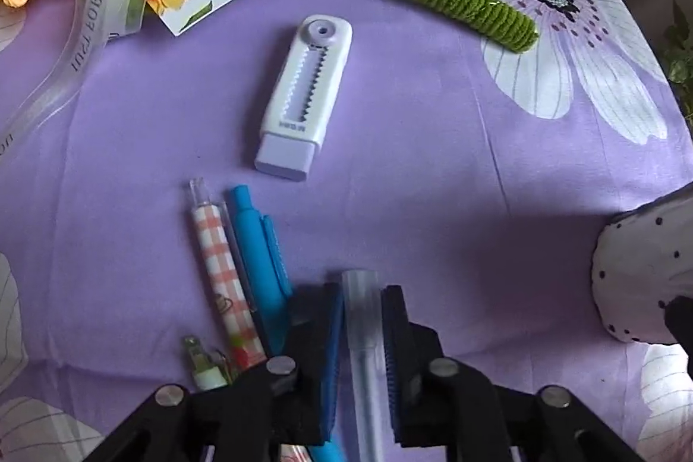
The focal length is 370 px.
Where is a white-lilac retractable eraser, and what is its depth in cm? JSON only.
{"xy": [302, 96], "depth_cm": 13.7}
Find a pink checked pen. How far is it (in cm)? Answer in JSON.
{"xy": [222, 268], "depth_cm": 11.7}
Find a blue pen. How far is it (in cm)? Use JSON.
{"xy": [270, 268], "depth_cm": 12.2}
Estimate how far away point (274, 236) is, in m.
0.128
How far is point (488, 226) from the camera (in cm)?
14.8
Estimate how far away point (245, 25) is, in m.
0.158
